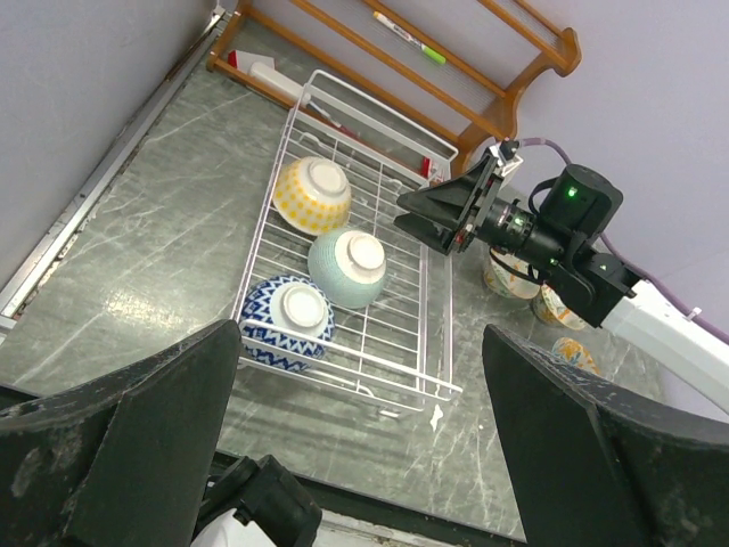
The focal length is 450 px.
The blue bowl at (347, 267) — depth? Answer in m. Round it. 0.56 metres.
